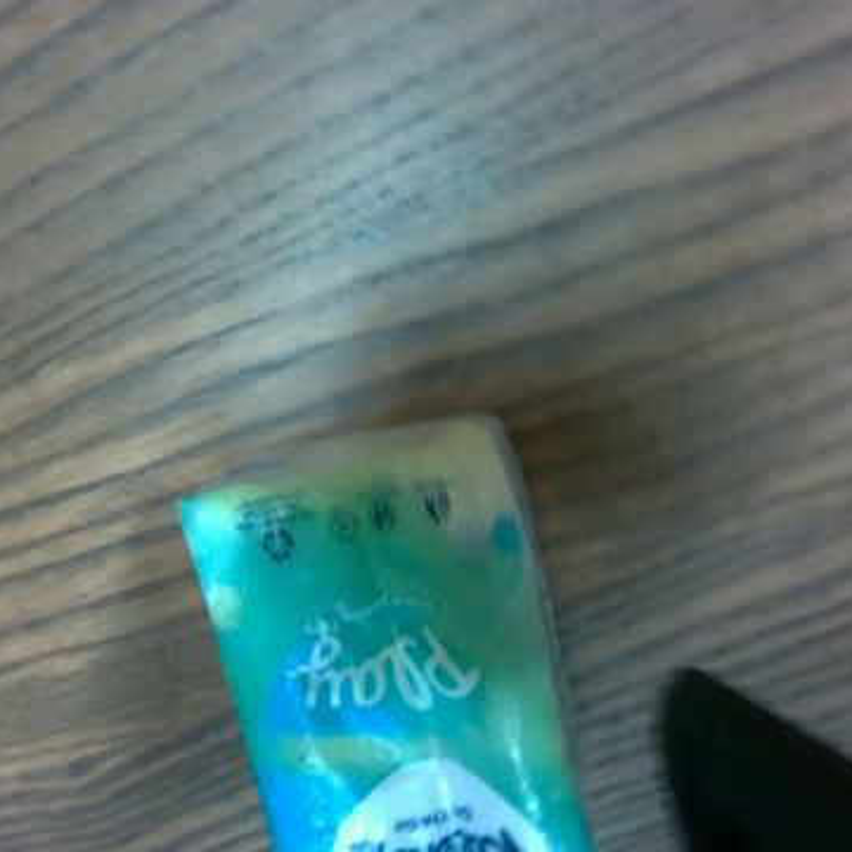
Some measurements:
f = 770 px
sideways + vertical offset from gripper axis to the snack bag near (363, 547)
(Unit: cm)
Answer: For a straight-on approach to the snack bag near (363, 547), shift the end effector 0.4 cm right and 2.1 cm up.
